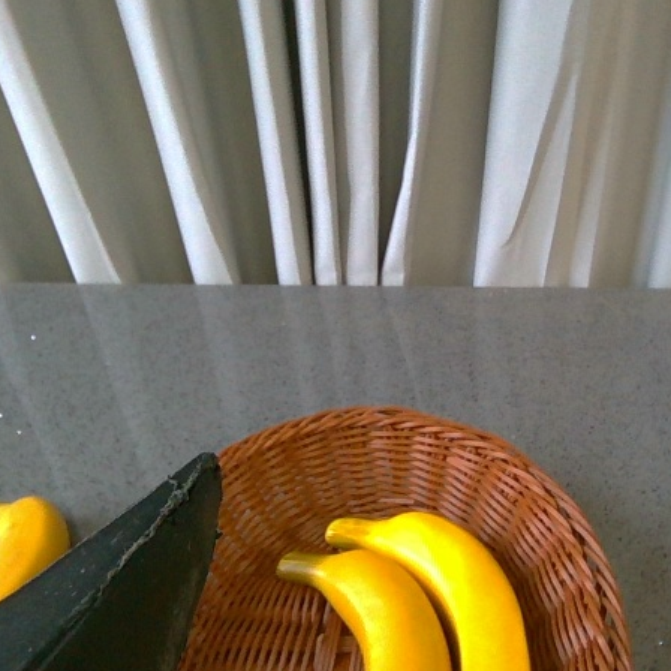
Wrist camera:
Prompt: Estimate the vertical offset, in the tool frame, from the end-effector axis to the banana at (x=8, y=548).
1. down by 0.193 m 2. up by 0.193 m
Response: 1. down by 0.193 m

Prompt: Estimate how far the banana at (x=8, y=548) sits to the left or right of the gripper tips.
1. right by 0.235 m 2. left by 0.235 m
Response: 2. left by 0.235 m

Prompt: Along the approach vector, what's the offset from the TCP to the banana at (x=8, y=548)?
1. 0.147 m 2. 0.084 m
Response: 1. 0.147 m

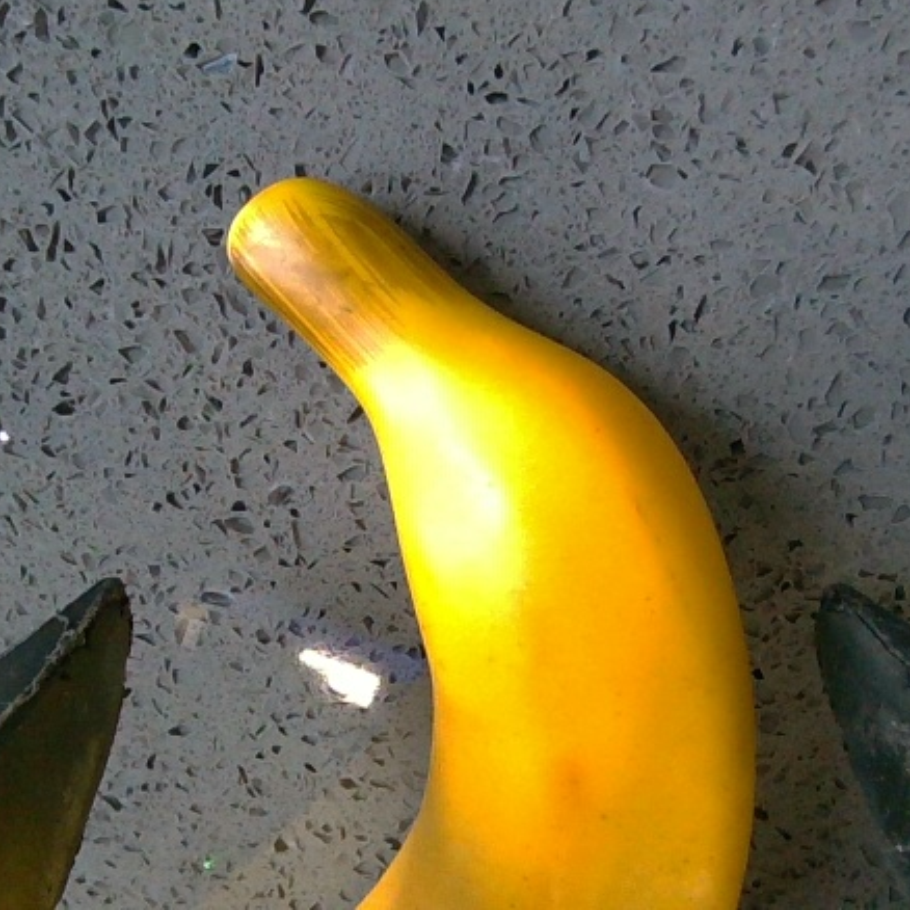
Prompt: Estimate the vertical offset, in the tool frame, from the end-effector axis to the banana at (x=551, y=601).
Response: Up by 0.012 m

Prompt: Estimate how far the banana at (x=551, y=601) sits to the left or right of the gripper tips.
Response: Right by 0.007 m

